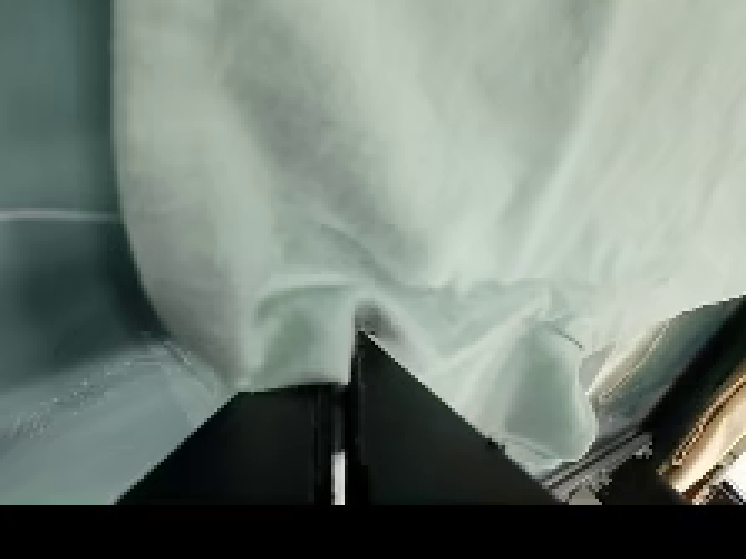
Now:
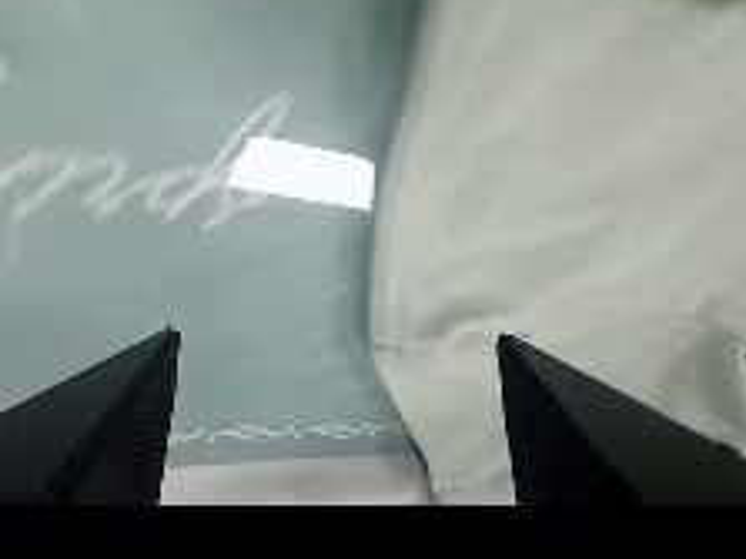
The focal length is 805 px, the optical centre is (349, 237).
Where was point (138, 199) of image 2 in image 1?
out of view
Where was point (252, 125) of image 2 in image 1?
out of view
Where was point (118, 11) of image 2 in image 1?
out of view
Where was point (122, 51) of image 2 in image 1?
out of view
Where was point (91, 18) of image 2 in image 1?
out of view
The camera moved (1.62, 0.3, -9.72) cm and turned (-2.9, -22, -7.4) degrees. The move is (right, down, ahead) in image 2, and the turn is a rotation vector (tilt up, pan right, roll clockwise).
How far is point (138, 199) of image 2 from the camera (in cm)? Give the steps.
Same point in image 1: out of view, so can't triangulate
Depth by eye ≈ 22.0 cm
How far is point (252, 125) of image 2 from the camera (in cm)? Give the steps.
Same point in image 1: out of view, so can't triangulate
Depth by eye ≈ 21.4 cm
